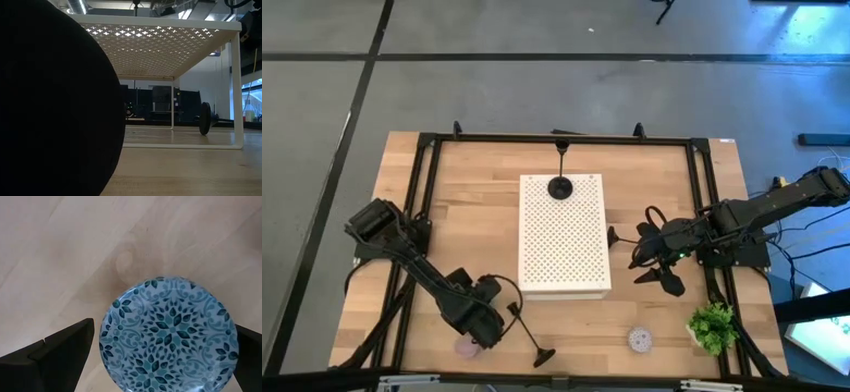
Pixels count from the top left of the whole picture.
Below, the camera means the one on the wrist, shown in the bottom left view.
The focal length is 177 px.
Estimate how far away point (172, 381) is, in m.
0.083
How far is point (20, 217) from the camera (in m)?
0.117
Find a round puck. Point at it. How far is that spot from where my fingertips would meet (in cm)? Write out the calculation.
Where the fingertips would meet: pixel (154, 326), depth: about 11.0 cm
Round puck: pixel (169, 334), depth: about 8.1 cm
Forward = object depth - fingertip depth = 8.1 - 11.0 = -2.9 cm
Right of the fingertips: about 0.4 cm
Down from the fingertips: about -0.1 cm
Straight-line distance = sqrt(forward^2 + right^2 + down^2) = sqrt((-2.9)^2 + 0.4^2 + (-0.1)^2) = 2.9 cm
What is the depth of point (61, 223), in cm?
11.3
